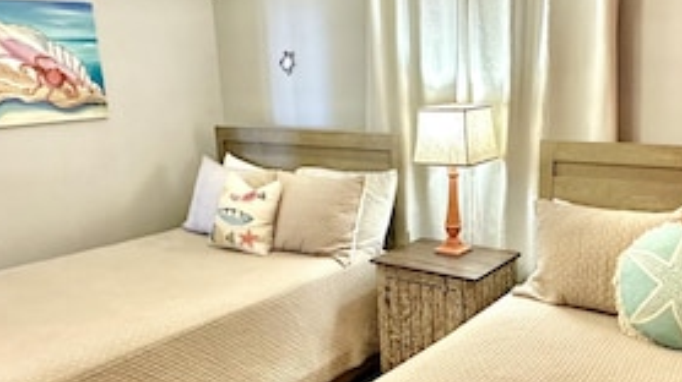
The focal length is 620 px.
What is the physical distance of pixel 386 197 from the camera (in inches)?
116

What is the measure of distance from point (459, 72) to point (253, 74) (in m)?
1.44

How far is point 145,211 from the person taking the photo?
3.70 meters

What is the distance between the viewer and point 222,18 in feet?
12.6

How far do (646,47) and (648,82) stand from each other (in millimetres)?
129

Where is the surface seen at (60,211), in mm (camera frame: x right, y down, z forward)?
(-1360, 119, 3354)

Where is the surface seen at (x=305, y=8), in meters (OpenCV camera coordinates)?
(-0.15, -0.95, 3.36)

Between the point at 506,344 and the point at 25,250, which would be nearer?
the point at 506,344

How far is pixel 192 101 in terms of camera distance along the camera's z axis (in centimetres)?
383

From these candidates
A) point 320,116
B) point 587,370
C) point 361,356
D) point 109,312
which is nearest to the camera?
point 587,370

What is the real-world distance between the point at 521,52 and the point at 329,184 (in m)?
1.03

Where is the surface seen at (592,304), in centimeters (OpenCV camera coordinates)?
(84, 38, 191)

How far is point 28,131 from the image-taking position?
3.22m

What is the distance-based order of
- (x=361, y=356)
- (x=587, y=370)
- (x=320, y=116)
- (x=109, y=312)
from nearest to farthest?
(x=587, y=370), (x=109, y=312), (x=361, y=356), (x=320, y=116)

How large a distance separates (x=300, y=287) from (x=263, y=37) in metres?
1.67

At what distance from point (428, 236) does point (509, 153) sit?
61cm

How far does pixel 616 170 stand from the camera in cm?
225

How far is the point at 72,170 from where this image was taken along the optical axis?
3380mm

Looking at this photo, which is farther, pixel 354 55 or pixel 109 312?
pixel 354 55

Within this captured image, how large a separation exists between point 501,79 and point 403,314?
109cm

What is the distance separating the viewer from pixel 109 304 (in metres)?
2.40

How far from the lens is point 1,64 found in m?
3.09

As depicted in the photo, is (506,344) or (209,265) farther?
(209,265)
